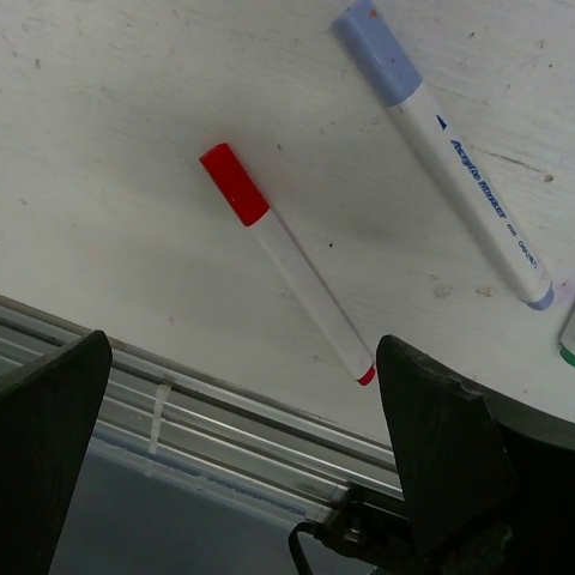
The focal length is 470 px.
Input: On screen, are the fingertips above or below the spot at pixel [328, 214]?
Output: below
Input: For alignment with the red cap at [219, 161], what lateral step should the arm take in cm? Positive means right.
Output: -0.9
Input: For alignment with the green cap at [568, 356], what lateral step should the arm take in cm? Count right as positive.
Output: 12.6
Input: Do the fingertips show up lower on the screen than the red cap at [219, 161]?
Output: yes
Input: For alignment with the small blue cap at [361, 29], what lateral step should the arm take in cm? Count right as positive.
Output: 3.5
